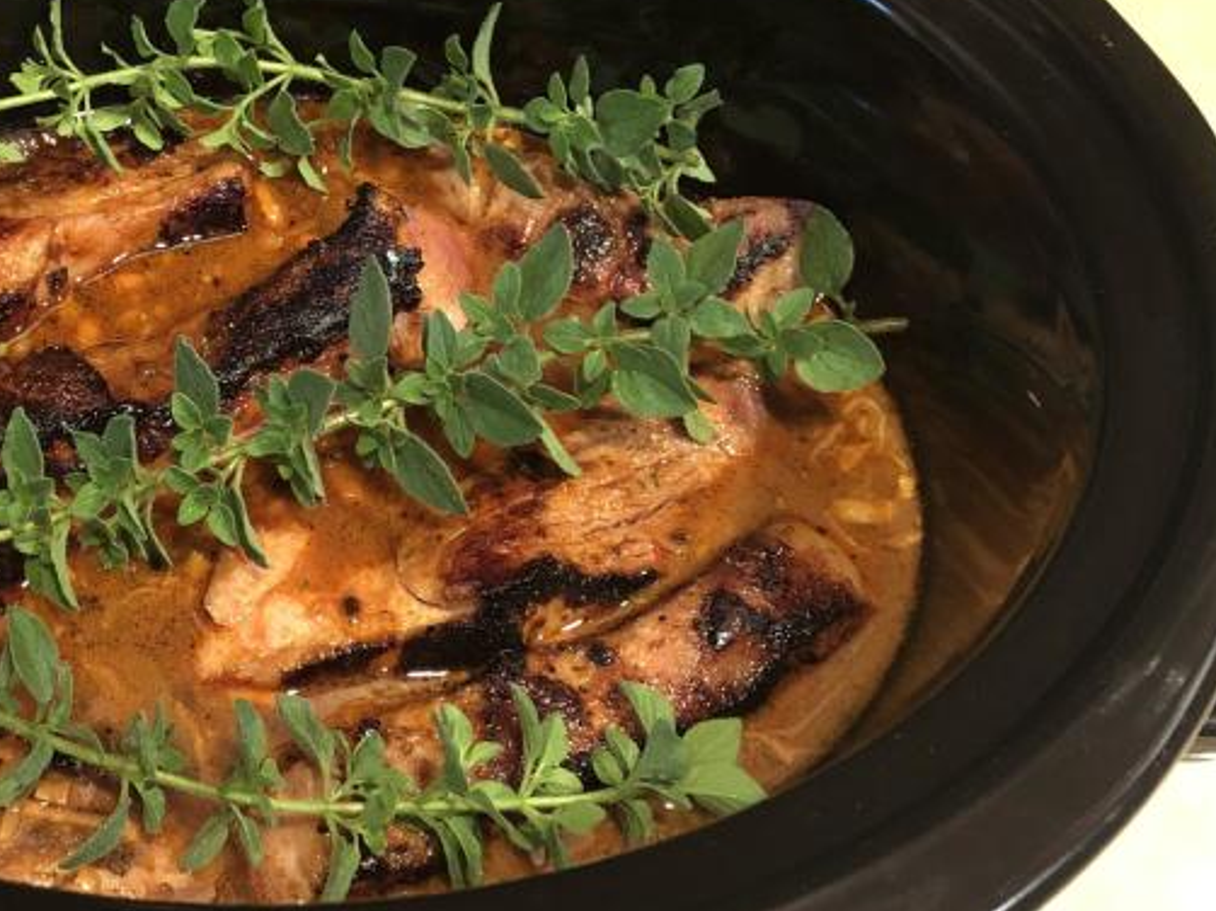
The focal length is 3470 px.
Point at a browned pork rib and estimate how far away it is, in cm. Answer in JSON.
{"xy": [672, 650], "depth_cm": 66.1}
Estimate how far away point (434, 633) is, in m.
0.675
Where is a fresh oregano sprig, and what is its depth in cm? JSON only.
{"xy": [253, 771], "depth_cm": 62.5}
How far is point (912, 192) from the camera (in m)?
0.692
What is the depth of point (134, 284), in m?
0.748
